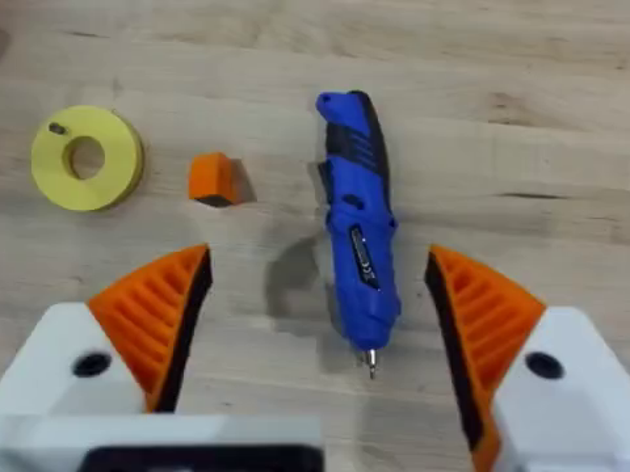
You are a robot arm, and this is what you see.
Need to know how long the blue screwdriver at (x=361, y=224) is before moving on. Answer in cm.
20.3 centimeters.
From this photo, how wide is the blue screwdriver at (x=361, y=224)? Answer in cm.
5.2 centimeters.
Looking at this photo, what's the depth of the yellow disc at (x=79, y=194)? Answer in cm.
40.2 centimeters.
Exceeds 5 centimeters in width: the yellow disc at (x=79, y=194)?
Yes.
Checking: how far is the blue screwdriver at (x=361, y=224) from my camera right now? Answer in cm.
37.0 centimeters.
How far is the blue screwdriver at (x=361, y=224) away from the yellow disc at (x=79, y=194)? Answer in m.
0.236 meters.
